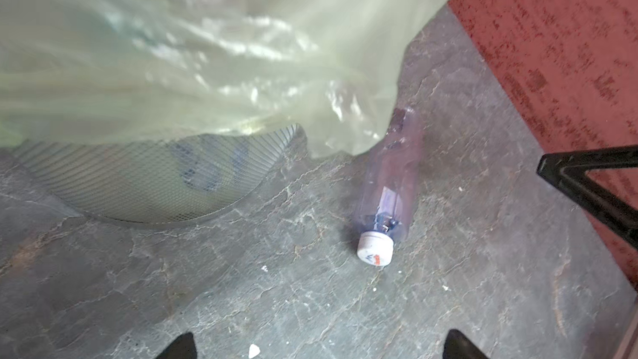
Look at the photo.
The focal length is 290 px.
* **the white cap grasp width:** 31 mm.
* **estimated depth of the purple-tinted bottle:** 267 mm.
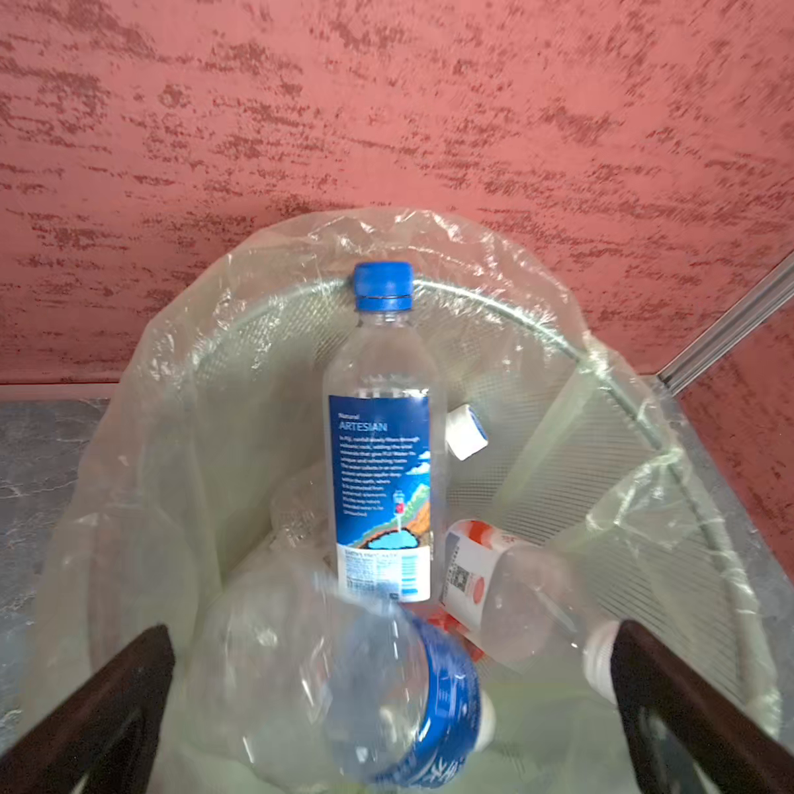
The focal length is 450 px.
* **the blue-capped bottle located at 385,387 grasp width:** 58 mm.
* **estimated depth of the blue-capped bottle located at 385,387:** 209 mm.
